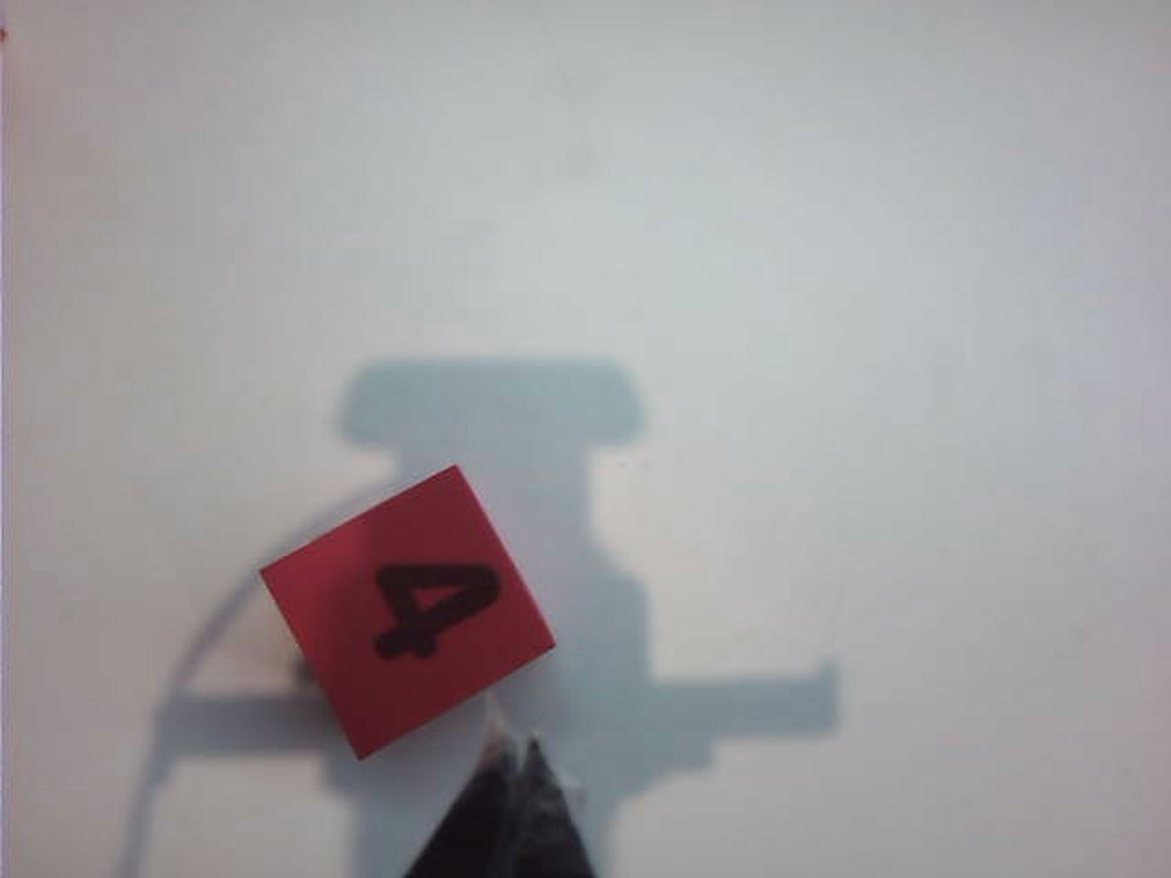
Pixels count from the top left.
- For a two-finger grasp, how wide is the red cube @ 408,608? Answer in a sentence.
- I'd say 51 millimetres.
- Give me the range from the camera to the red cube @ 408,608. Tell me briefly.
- Approximately 194 millimetres.
